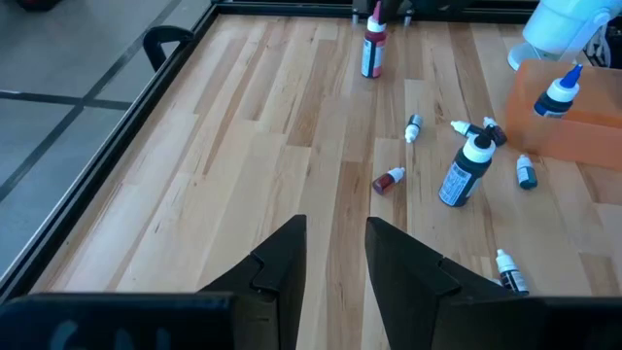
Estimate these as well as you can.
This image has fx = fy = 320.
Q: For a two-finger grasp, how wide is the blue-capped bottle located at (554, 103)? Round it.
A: 3 cm.
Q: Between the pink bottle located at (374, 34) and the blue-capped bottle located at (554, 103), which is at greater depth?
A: The pink bottle.
